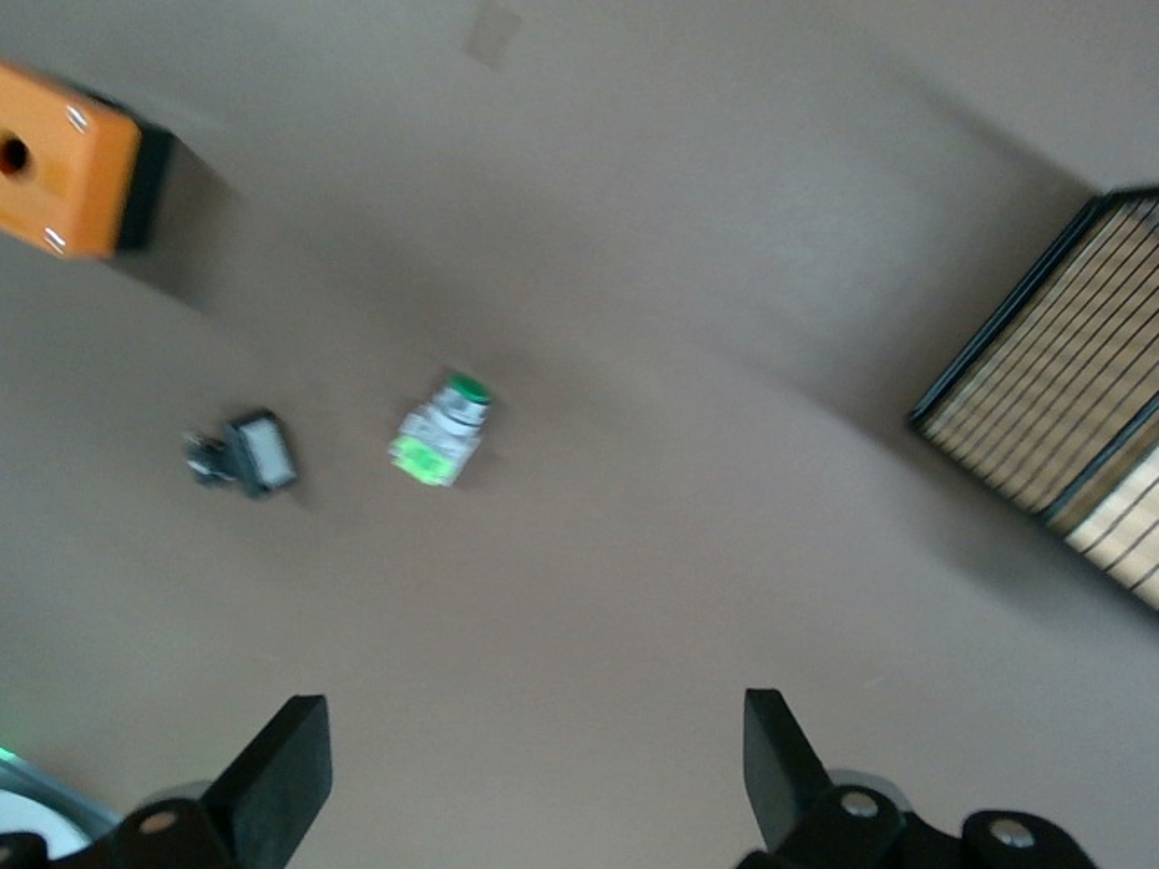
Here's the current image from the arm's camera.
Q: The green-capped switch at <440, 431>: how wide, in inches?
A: About 1.7in across.
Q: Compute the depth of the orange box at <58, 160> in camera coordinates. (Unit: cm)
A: Estimated at 35.4cm.
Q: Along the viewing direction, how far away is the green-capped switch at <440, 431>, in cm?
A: It's about 41.6cm away.
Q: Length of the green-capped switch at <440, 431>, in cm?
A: I'd put the green-capped switch at <440, 431> at 7.0cm.
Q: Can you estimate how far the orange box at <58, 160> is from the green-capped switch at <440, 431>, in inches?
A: ~9.3in
